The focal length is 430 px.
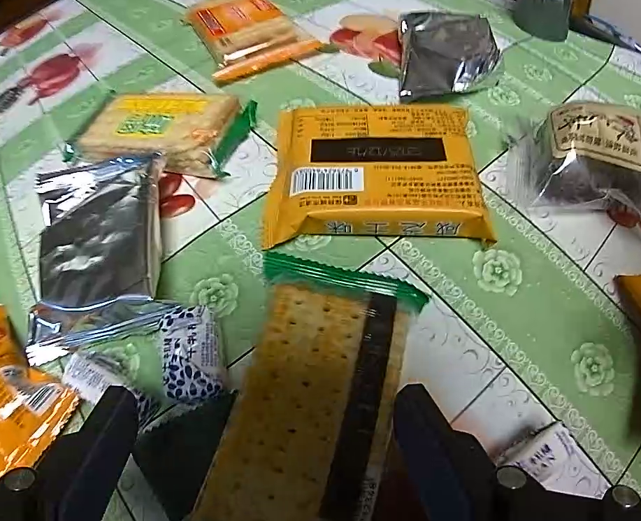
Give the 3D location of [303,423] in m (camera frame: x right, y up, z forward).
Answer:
(-0.004, -0.046, 0.116)

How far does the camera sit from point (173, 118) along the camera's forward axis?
0.201 metres

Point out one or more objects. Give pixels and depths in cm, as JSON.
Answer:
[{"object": "orange biscuit pack", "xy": [247, 31], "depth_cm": 25.0}, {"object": "dark green packet", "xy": [180, 461], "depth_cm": 13.2}, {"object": "counter", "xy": [529, 308], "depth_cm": 15.7}, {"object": "crinkled silver pouch", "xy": [449, 52], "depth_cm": 22.0}, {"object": "long cracker pack", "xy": [305, 420], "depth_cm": 11.7}, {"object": "small blue-and-white candy wrapper", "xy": [190, 353], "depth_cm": 14.0}]

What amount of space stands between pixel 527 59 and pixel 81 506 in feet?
1.074

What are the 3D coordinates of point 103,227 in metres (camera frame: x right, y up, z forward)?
(-0.088, 0.014, 0.160)

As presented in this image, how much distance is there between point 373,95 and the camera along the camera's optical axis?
231 millimetres

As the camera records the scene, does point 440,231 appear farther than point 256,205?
No

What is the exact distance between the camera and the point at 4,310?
168 millimetres

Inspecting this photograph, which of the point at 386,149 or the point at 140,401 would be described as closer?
the point at 140,401

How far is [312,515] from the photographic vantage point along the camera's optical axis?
3.92 inches

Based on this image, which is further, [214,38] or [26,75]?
[26,75]

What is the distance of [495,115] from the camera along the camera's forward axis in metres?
0.219

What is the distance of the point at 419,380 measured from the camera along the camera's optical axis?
0.145 metres

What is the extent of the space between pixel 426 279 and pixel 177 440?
0.111 metres

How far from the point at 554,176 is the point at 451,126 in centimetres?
5.2

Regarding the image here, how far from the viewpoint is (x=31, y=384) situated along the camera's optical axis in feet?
0.449

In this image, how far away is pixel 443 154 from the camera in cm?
17.6

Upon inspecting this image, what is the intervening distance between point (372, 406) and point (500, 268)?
8.5 centimetres
